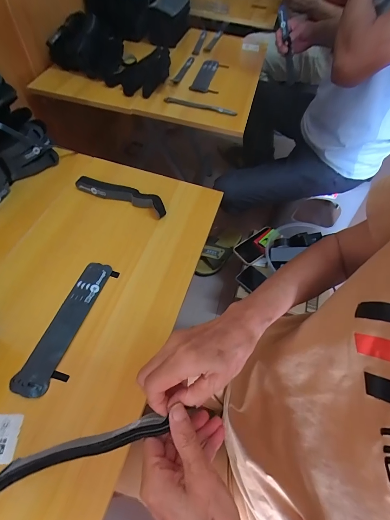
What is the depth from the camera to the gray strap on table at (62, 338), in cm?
38.5
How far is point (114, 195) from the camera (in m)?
0.499
